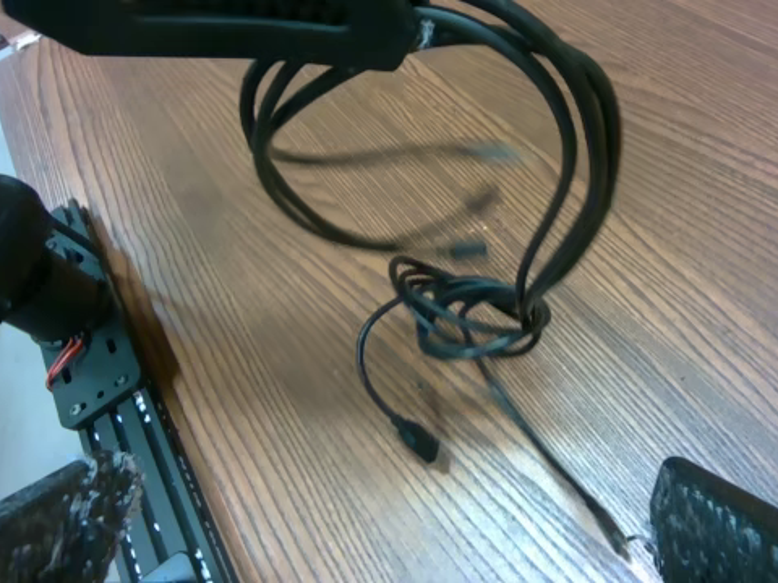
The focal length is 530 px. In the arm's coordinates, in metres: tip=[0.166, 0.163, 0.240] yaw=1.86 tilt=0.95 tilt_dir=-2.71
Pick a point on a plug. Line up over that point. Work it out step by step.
Plug: at (420, 439)
Going straight down, the gripper lands at: (483, 551)
Error right in the picture ≈ -0.038 m
Error up in the picture ≈ 0.066 m
Picture right, in the arm's axes = (cos(yaw), sin(yaw)) = (cos(1.86), sin(1.86)) = (-0.285, 0.958)
Picture up, in the arm's axes = (-sin(yaw), cos(yaw)) = (-0.958, -0.285)
Move = error right × picture right + error up × picture up = -0.038 × (-0.285, 0.958) + 0.066 × (-0.958, -0.285) = (-0.052, -0.055) m
New position = tip + move = (0.166, 0.163) + (-0.052, -0.055) = (0.114, 0.108) m
Distance to move = √((-0.052)² + (-0.055)²) = 0.076 m
Already lined up (within 0.02 m)? 0.076 ≥ 0.02, so no
